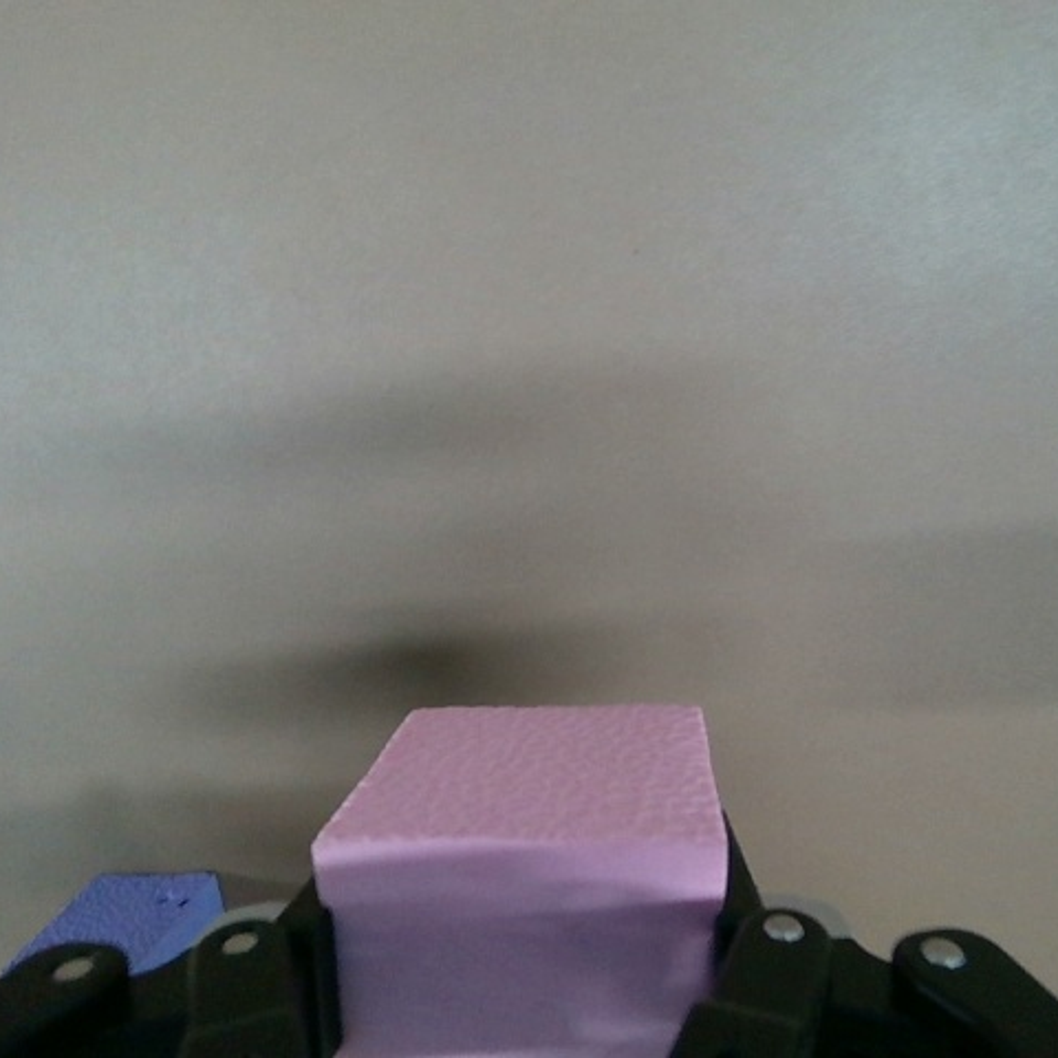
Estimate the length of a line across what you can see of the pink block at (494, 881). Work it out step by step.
Actual span ≈ 5.8 cm
Edges: (318, 881), (724, 881)
Span in the image = 724 - 318 = 406 px
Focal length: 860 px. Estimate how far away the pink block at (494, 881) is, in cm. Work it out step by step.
Depth = focal length · actual span / span in the image = 860 · 5.8 / 406 = 12.3 cm
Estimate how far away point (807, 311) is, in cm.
29.4
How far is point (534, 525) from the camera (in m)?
0.325
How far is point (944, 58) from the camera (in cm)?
26.8
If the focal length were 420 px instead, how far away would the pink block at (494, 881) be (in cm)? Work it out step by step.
Depth = focal length · actual span / span in the image = 420 · 5.8 / 406 = 6.0 cm
